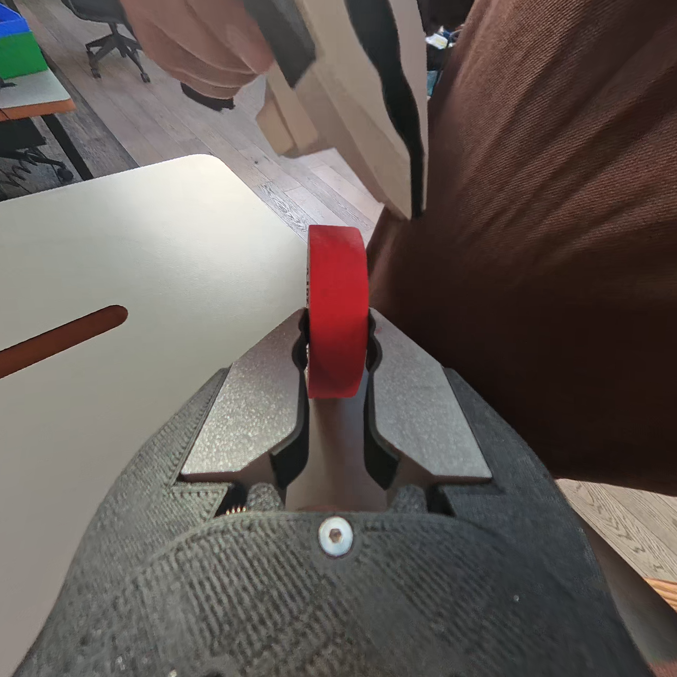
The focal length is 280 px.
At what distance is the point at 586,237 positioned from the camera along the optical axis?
0.139 m

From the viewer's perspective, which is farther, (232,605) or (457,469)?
(457,469)

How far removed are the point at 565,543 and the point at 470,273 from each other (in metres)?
0.167

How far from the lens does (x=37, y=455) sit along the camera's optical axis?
6.07 inches

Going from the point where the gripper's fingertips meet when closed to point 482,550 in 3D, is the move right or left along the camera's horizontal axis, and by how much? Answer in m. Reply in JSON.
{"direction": "right", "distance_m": 0.025}

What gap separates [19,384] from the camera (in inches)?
6.76

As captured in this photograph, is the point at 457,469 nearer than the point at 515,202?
Yes

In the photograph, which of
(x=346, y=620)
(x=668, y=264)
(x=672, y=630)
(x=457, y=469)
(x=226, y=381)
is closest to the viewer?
(x=346, y=620)

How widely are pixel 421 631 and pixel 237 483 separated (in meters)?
0.042

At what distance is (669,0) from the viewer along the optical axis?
4.29 inches

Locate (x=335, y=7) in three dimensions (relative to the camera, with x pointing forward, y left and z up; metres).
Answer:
(0.083, 0.001, 0.097)

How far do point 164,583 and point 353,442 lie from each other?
140 mm

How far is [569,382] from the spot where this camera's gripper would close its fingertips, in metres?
0.149

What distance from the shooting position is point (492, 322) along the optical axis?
0.188m

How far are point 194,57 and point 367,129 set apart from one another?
9.8 cm

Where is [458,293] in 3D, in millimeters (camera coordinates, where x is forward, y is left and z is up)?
(202, -85, 32)

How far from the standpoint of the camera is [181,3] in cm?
10.7

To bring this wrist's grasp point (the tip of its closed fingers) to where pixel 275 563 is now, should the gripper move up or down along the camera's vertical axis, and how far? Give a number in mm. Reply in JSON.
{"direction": "down", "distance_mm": 52}

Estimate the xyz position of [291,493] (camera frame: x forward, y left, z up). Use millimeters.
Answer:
(159, 26, -87)

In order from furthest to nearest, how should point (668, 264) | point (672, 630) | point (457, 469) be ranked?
point (672, 630)
point (668, 264)
point (457, 469)

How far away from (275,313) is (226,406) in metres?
0.146

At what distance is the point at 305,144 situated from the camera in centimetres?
11.9

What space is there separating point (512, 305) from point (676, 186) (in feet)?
0.259

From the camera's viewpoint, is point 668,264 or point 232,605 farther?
point 668,264

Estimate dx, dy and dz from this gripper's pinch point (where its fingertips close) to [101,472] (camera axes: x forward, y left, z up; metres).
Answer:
(0.001, 0.128, -0.088)

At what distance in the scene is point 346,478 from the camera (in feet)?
0.545

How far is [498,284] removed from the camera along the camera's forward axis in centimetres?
17.7
